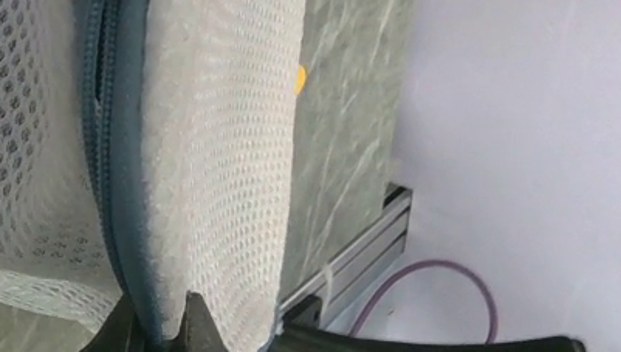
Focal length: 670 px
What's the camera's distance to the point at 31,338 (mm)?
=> In camera coordinates, the point at 31,338 has a depth of 291 millimetres.
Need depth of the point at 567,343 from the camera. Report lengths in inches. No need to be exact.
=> The z-distance from the camera to the point at 567,343 is 10 inches.
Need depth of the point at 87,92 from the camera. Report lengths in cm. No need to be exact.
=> The point at 87,92 is at a depth of 11 centimetres.
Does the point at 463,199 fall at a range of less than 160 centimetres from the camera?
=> Yes.
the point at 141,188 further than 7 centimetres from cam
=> Yes.
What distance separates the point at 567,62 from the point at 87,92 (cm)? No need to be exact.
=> The distance from the point at 567,62 to the point at 87,92 is 54 centimetres.
